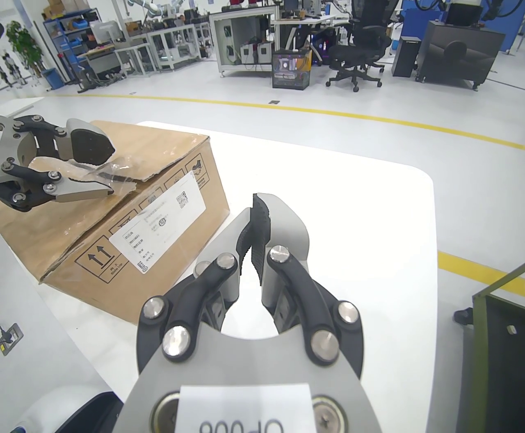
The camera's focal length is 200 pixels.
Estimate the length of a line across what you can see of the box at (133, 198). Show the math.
Actual size: about 23.1 cm
Opposite edges: (48, 284), (198, 134)
Size in pixels = sqrt((198 - 48)^2 + (284 - 134)^2) = 212 px
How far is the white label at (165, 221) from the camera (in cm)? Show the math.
Actual size: about 12.5 cm
Opposite edges: (125, 256), (200, 193)
Size in pixels = sqrt((200 - 125)^2 + (256 - 193)^2) = 98 px
Depth = focal length * actual size / size in pixels = 200 * 12.5 / 98 = 25.5 cm
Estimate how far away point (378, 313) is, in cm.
24.9
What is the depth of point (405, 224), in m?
0.332
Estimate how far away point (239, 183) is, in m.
0.459
